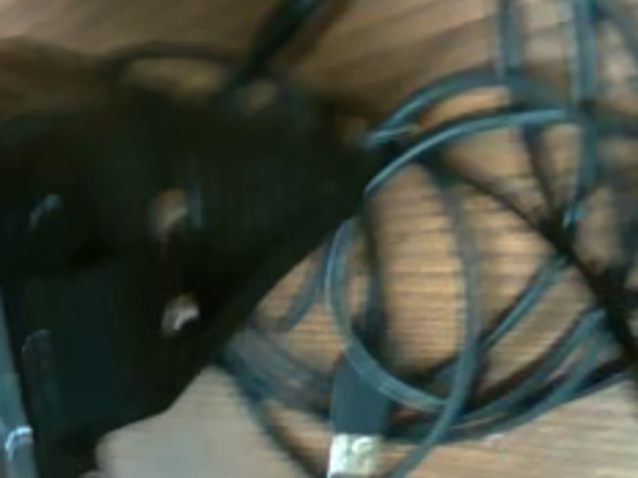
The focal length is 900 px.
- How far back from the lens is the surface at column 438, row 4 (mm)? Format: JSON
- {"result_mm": 216}
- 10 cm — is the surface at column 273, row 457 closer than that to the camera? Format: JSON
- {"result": false}
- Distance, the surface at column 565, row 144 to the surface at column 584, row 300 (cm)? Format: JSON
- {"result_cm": 3.9}
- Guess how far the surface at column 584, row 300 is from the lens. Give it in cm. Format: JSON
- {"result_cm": 21.5}
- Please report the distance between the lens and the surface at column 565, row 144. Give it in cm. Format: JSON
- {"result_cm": 20.7}
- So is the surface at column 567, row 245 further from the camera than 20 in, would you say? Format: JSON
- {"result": false}
